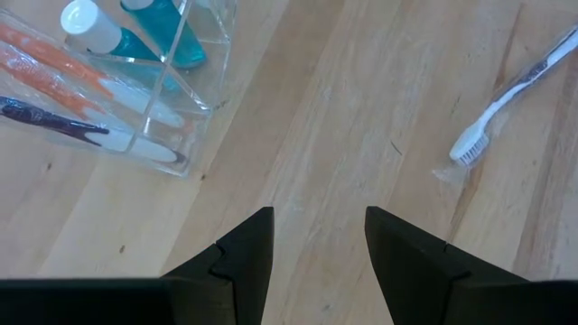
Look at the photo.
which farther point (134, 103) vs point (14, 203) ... Point (14, 203).
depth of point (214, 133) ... 24.2 centimeters.
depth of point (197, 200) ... 23.1 centimeters.
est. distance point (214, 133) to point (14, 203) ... 17.9 centimeters.
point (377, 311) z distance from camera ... 20.3 centimeters.
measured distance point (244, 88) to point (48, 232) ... 19.9 centimeters.
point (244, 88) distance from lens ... 24.9 centimeters.
